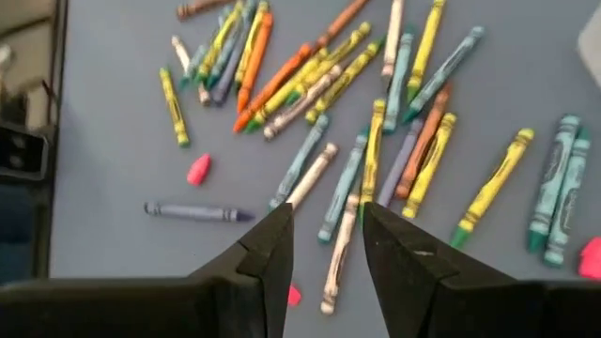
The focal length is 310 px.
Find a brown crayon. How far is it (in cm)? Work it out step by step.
Position in the image: (430, 125)
Opposite edges: (399, 198), (449, 82)
Apparent size = √((449 − 399)² + (198 − 82)²) = 126 px
True size ≈ 9.0 cm
Depth = focal length × true size / apparent size = 310 × 9.0 / 126 = 22.1 cm
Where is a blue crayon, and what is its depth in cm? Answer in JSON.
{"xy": [392, 106], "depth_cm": 21.8}
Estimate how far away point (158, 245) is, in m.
0.241
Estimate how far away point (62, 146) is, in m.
0.292
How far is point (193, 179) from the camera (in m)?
0.240
